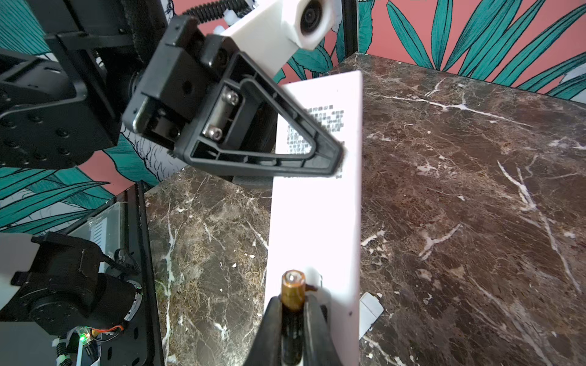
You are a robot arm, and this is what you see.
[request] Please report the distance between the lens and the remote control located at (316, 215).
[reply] Depth: 4.1 inches.
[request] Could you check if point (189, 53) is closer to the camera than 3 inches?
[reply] No.
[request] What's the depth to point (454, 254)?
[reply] Point (454, 254) sits about 10.0 inches away.
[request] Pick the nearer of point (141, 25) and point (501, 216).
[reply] Should be point (141, 25).
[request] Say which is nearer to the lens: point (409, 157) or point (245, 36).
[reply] Pretty sure it's point (245, 36).
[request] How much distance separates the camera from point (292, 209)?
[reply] 4.3 inches or so.
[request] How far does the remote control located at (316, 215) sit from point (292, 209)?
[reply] Straight line: 0.5 inches.
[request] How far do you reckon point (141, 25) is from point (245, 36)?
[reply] Around 2.7 inches.
